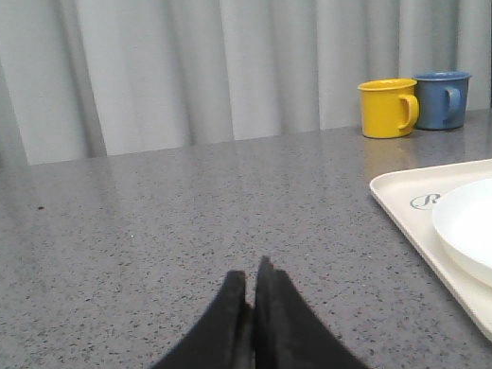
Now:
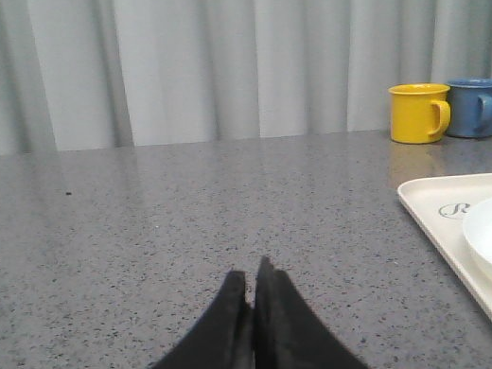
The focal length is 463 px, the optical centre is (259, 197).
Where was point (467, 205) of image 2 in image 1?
[438, 196]
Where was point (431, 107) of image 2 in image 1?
[400, 101]
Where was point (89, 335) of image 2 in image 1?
[64, 351]
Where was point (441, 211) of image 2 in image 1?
[412, 203]
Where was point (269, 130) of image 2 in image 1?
[242, 132]
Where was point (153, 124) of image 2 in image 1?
[125, 133]
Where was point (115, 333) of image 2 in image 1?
[91, 347]
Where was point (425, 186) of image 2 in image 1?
[396, 180]
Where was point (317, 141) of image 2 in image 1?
[291, 141]
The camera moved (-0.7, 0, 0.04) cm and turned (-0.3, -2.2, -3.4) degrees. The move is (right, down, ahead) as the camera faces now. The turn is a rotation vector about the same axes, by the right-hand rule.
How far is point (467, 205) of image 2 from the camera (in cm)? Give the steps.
Match in image 1: (438, 196)
Lens distortion: small
Corrected for the turn = (438, 196) rotated by (0.3, 2.2, 3.4) degrees = (459, 205)
Parallax in x = 459 − 467 = -8 px, too small to triangulate
Depth ≈ 40.7 cm
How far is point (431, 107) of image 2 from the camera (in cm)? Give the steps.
Match in image 1: (400, 101)
Lens distortion: small
Corrected for the turn = (400, 101) rotated by (0.3, 2.2, 3.4) degrees = (425, 106)
Parallax in x = 425 − 431 = -6 px, too small to triangulate
Depth ≈ 59.3 cm
